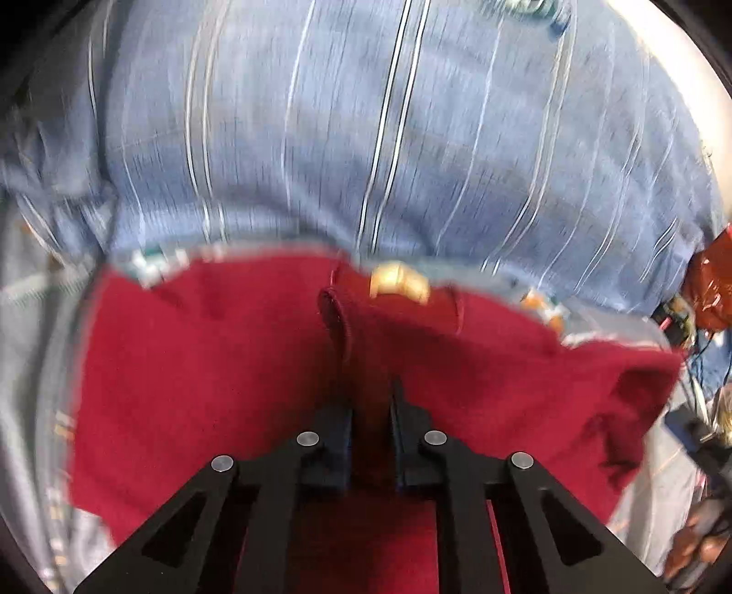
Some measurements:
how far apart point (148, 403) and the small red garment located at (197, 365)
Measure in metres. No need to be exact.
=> 0.04 m
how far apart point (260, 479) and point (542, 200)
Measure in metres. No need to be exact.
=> 0.31 m
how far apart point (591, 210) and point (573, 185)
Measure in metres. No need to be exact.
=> 0.05 m
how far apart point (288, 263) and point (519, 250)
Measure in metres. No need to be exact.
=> 0.24 m
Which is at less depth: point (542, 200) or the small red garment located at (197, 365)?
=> the small red garment located at (197, 365)
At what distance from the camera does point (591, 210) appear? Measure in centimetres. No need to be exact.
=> 24 cm
